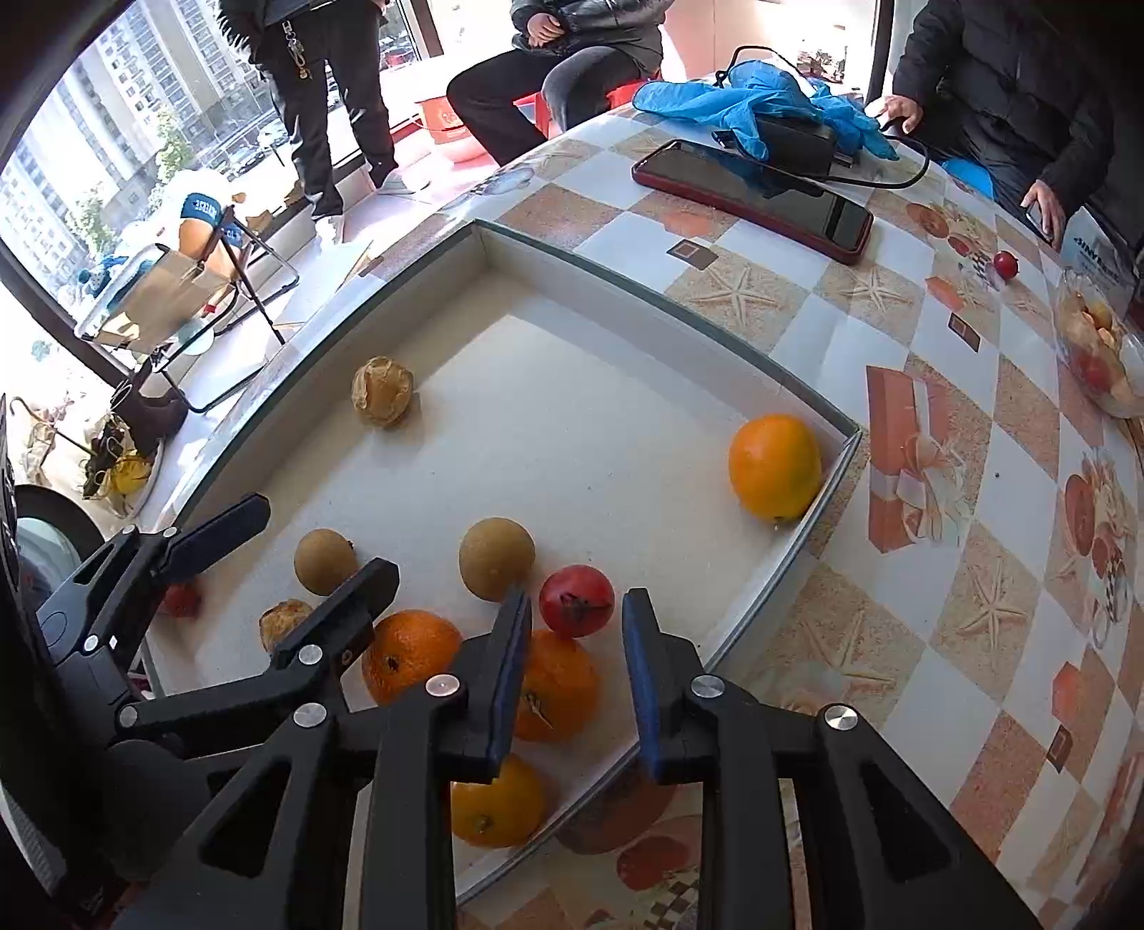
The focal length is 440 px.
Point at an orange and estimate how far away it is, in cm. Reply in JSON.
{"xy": [772, 460], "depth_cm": 13.3}
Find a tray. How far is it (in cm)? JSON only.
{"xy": [578, 405], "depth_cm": 18.1}
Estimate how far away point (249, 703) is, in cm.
7.5
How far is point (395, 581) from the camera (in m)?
0.136
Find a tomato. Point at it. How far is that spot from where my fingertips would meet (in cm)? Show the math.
Where the fingertips would meet: pixel (580, 611), depth ≈ 12.9 cm
Tomato: pixel (578, 599), depth ≈ 11.2 cm
Ahead = object depth - fingertip depth = 11.2 - 12.9 = -1.7 cm
Right of the fingertips ≈ -0.1 cm
Down from the fingertips ≈ -0.8 cm
Distance = √(ahead² + right² + down²) = √((-1.7)² + (-0.1)² + (-0.8)²) = 1.9 cm
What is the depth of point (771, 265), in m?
0.205
